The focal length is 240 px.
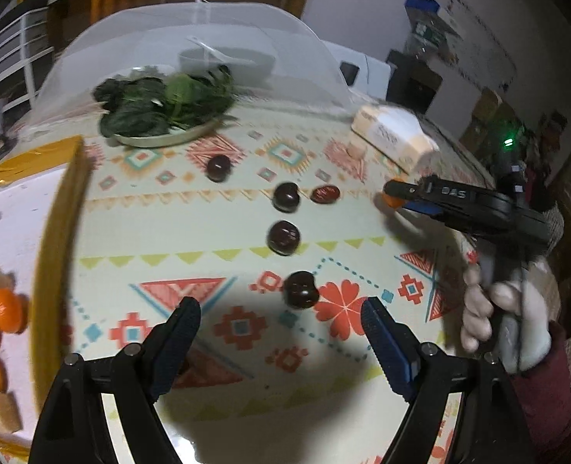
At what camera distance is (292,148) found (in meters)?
0.314

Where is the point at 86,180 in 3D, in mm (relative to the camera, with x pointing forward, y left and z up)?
(198, 228, 60)

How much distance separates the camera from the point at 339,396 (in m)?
0.138

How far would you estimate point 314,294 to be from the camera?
0.534 ft

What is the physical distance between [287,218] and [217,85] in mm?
230

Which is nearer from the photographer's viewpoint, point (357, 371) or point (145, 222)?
point (357, 371)

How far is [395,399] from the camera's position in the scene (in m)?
0.141

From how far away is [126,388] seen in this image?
1.93 inches

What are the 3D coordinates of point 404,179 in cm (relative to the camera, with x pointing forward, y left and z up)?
(34.5, -19.2, 8.5)

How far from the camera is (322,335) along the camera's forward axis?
16.6 centimetres

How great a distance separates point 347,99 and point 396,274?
13.32 inches

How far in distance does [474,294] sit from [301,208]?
0.191 meters

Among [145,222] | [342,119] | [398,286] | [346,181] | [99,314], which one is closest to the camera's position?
[99,314]

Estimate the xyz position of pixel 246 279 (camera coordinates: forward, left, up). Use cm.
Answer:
(18.1, 3.0, -3.7)

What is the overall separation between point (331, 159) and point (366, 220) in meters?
0.111

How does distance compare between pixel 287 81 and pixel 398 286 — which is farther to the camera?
pixel 287 81

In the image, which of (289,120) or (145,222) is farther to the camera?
(289,120)

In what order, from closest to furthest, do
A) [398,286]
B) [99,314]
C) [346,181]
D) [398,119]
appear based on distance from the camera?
[99,314]
[398,286]
[346,181]
[398,119]

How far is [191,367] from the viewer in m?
0.130

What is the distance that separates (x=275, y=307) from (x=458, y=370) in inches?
5.30

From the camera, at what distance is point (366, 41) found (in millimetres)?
1105

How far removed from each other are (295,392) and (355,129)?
1.345ft

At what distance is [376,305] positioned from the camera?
104 millimetres
